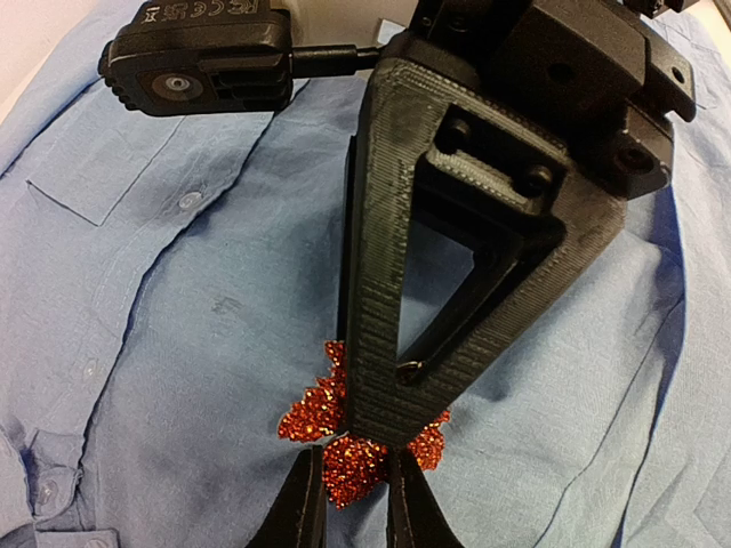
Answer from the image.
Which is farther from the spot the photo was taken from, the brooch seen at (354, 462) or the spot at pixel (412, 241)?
The spot at pixel (412, 241).
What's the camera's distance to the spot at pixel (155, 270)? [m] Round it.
0.15 metres.
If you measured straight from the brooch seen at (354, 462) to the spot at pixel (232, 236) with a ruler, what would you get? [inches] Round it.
4 inches.
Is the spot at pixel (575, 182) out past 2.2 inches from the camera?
Yes.
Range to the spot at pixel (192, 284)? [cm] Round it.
14 centimetres.
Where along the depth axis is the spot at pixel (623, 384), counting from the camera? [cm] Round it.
11 centimetres.
